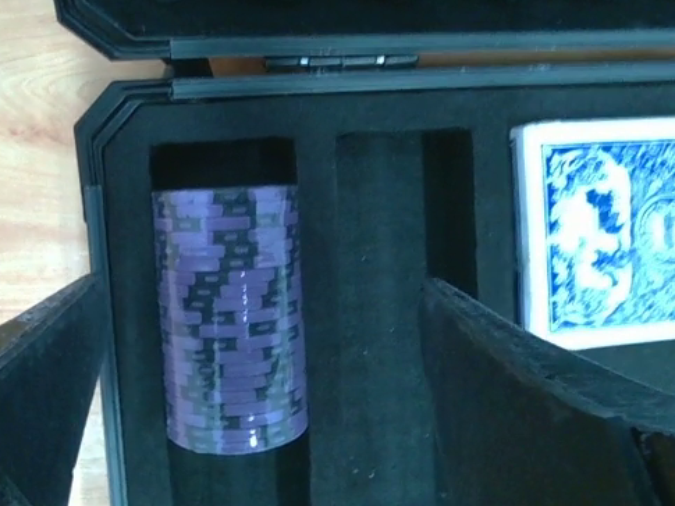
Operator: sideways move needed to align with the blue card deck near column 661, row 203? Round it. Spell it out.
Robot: twelve centimetres right
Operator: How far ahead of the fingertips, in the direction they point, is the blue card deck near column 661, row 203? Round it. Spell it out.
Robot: three centimetres
